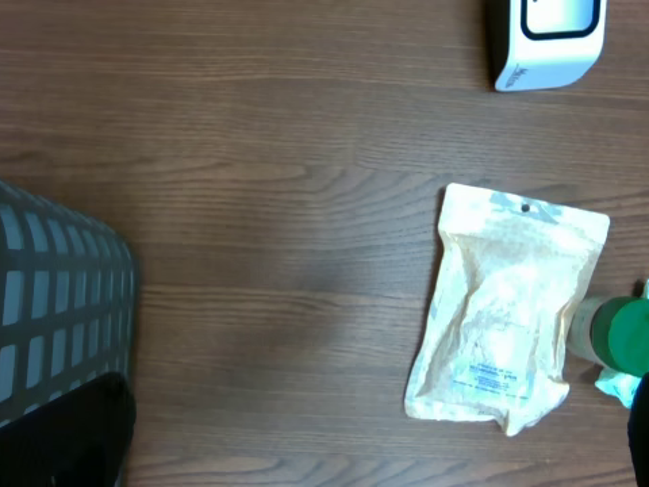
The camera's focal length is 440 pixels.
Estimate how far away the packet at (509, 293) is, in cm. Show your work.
Actual size ≈ 21.6 cm
Endpoints: (485, 420), (528, 200)
Size in pixels = √((528 − 485)² + (420 − 200)²) = 224 px
Distance from the camera = focal length × actual size / size in pixels = 440 × 21.6 / 224 = 42.4 cm
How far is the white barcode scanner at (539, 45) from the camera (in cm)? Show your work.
Actual size ≈ 9.9 cm
Endpoints: (490, 45), (602, 45)
Size in pixels = 602 − 490 = 112 px
Distance from the camera = focal length × actual size / size in pixels = 440 × 9.9 / 112 = 38.9 cm
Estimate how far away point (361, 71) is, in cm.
44.0
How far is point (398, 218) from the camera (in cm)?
43.6
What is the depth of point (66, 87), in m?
0.420
